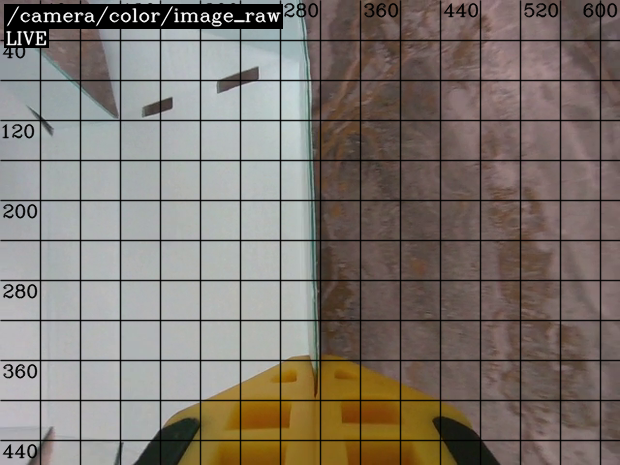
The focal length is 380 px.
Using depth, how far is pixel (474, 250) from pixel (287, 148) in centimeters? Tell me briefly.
Straight-line distance, pixel (474, 250) to pixel (287, 148): 10.3 cm.
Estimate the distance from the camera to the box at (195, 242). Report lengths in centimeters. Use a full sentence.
The box at (195, 242) has a depth from the camera of 17.6 cm.
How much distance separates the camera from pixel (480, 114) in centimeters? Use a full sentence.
Pixel (480, 114) has a depth from the camera of 18.9 cm.
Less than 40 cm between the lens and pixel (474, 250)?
yes
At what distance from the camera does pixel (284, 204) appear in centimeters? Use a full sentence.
Pixel (284, 204) sits 17.0 cm from the camera.
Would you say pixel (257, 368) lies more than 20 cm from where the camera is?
no
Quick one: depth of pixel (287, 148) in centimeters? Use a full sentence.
The range from the camera to pixel (287, 148) is 17.3 cm.
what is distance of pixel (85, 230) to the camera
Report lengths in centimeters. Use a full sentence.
The depth of pixel (85, 230) is 18.3 cm.
